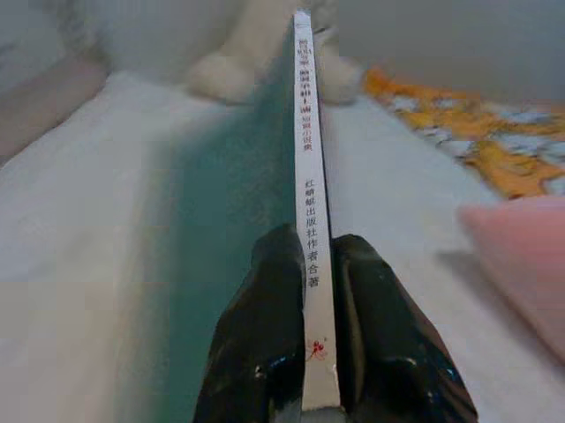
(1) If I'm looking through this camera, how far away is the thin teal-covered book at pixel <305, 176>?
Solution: I'd say 0.104 meters.
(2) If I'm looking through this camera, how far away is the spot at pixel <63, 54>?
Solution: I'd say 0.796 meters.
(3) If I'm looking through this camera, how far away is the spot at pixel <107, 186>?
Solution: I'd say 0.524 meters.
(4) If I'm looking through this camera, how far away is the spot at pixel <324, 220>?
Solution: I'd say 0.094 meters.
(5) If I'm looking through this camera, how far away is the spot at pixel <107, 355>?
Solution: I'd say 0.296 meters.
